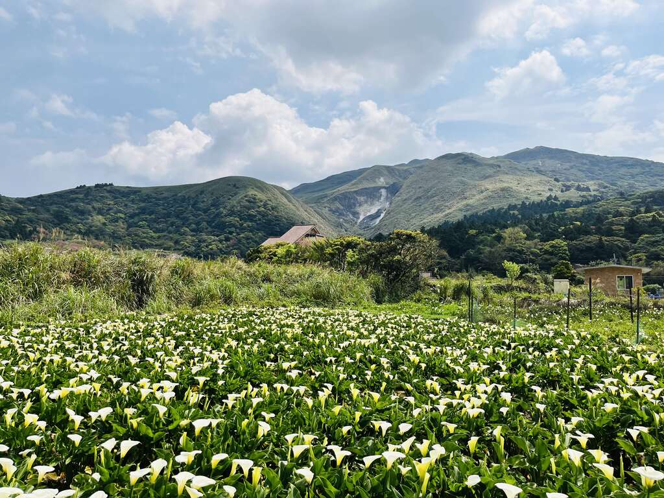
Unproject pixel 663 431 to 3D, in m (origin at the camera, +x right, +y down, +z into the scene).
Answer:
(2.28, 1.25, 2.59)

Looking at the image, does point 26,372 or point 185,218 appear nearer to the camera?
point 26,372

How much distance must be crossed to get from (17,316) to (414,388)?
8.46 meters

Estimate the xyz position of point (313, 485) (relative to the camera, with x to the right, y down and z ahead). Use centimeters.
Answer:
(-9, 115, 183)

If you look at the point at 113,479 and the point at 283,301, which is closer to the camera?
the point at 113,479

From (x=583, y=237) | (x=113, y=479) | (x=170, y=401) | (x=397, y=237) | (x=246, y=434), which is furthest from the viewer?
(x=583, y=237)

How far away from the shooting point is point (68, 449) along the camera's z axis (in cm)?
219

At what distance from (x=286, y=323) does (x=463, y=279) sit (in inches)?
567

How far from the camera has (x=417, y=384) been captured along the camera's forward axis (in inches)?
146

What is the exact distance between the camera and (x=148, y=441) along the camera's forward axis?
2.35m

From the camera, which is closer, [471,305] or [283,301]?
[471,305]

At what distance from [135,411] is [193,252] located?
57.0 metres

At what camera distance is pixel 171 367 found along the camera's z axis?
13.1 feet

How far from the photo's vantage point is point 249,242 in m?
64.5

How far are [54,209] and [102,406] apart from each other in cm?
8367

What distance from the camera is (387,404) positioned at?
2990 millimetres

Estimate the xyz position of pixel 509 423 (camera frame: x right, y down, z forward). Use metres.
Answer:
(1.30, 1.28, 2.75)

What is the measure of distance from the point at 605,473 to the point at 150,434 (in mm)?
2509

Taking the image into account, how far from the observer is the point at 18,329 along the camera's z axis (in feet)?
21.0

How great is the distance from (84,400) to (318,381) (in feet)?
6.39

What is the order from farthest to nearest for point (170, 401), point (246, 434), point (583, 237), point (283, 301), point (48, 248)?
point (583, 237) → point (283, 301) → point (48, 248) → point (170, 401) → point (246, 434)

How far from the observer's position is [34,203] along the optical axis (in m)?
70.1

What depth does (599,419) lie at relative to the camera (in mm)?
2652
